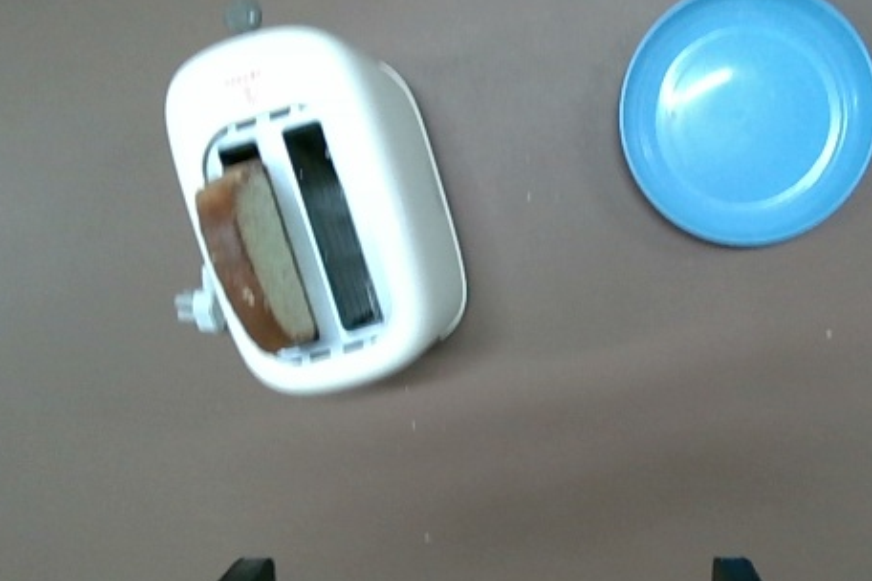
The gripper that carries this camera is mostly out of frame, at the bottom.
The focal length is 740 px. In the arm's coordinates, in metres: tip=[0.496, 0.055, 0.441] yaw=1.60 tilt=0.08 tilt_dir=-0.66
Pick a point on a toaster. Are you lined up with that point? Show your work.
Toaster: at (289, 100)
Going straight down, the gripper lands at: (558, 289)
Gap right in the image ≈ -0.153 m
Gap up in the image ≈ 0.139 m
Image right, in the arm's axes = (cos(yaw), sin(yaw)) = (cos(1.60), sin(1.60)) = (-0.029, 1.000)
Image up, in the arm's axes = (-sin(yaw), cos(yaw)) = (-1.000, -0.029)
Move = gap right × image right + gap up × image up = -0.153 × (-0.029, 1.000) + 0.139 × (-1.000, -0.029) = (-0.135, -0.157) m
Goal = tip + move = (0.496, 0.055) + (-0.135, -0.157) = (0.361, -0.102) m
Length of the move = √((-0.135)² + (-0.157)²) = 0.207 m
Lined up (within 0.02 m)? 0.207 ≥ 0.02, so no
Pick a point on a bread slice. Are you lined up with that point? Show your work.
Bread slice: at (238, 209)
Going straight down, the gripper lands at: (558, 289)
Gap right in the image ≈ -0.162 m
Gap up in the image ≈ 0.077 m
Image right, in the arm's axes = (cos(yaw), sin(yaw)) = (cos(1.60), sin(1.60)) = (-0.029, 1.000)
Image up, in the arm's axes = (-sin(yaw), cos(yaw)) = (-1.000, -0.029)
Move = gap right × image right + gap up × image up = -0.162 × (-0.029, 1.000) + 0.077 × (-1.000, -0.029) = (-0.072, -0.164) m
Goal = tip + move = (0.496, 0.055) + (-0.072, -0.164) = (0.424, -0.109) m
Length of the move = √((-0.072)² + (-0.164)²) = 0.179 m
Lined up (within 0.02 m)? 0.179 ≥ 0.02, so no
